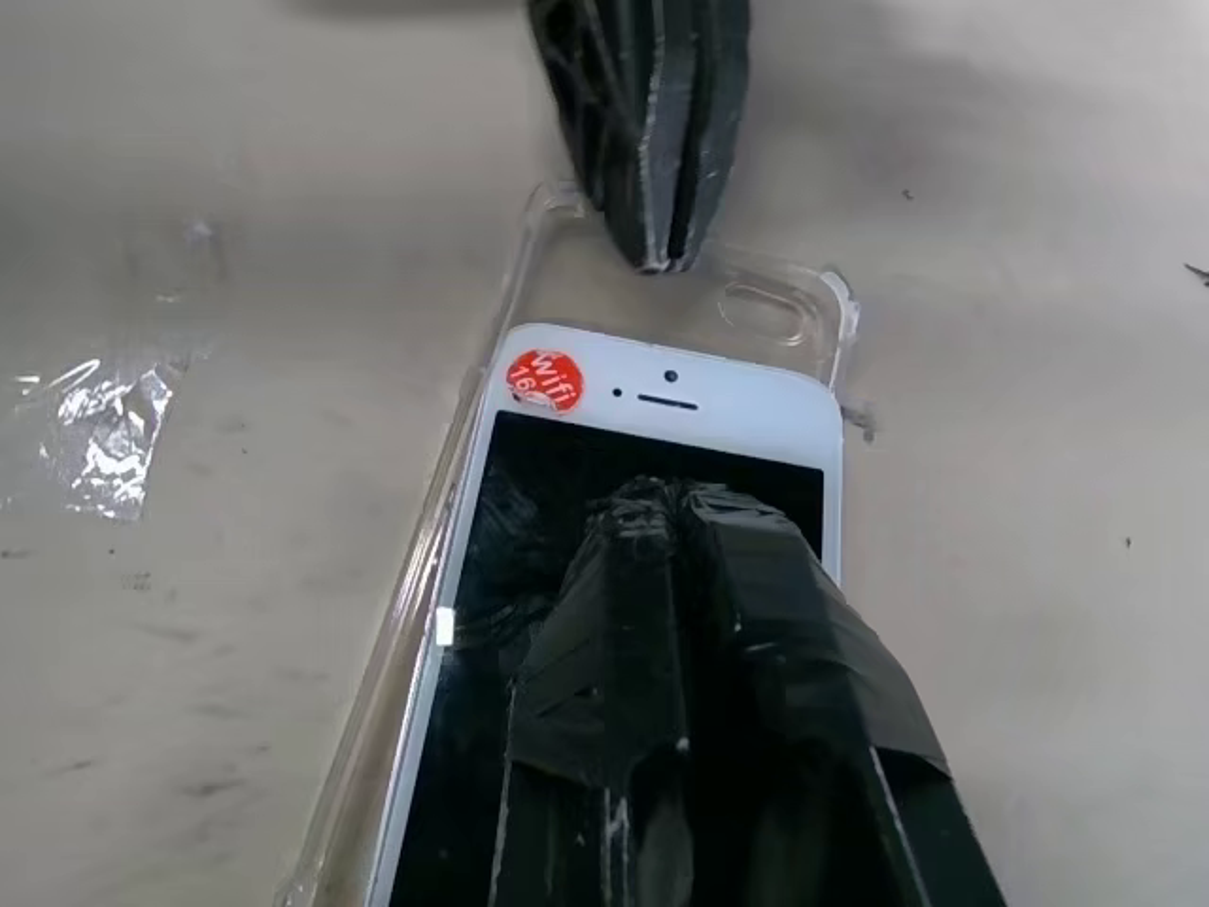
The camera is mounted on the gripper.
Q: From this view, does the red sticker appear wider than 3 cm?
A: Nope
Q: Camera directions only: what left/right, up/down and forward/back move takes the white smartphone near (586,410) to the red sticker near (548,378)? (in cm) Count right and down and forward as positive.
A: -0.6, -0.5, 0.1
